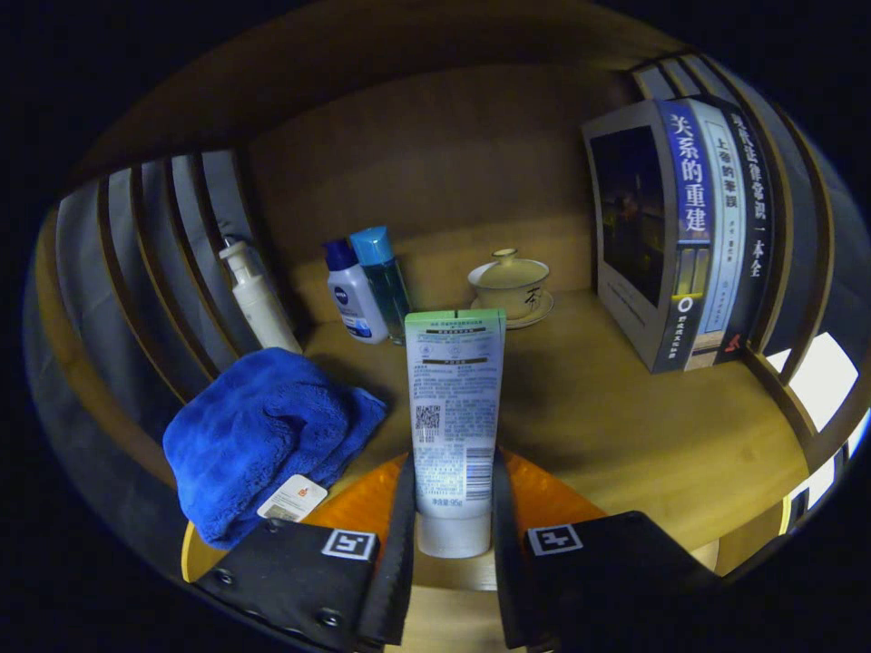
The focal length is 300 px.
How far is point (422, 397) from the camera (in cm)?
11.8
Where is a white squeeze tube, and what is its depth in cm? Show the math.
Location: (455, 338)
Edge pixels: (412, 435), (496, 432)
Apparent size = √((496 − 412)² + (435 − 432)²) = 84 px
Actual size ≈ 3.5 cm
Depth = focal length × actual size ÷ apparent size = 300 × 3.5 ÷ 84 = 12.5 cm
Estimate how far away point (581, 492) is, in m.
0.144
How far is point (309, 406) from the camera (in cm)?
16.2
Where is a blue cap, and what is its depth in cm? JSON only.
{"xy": [370, 241], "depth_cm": 26.4}
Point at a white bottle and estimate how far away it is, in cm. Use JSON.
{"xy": [355, 302], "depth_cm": 31.4}
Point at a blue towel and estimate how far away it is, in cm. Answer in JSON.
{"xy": [274, 424], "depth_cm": 14.6}
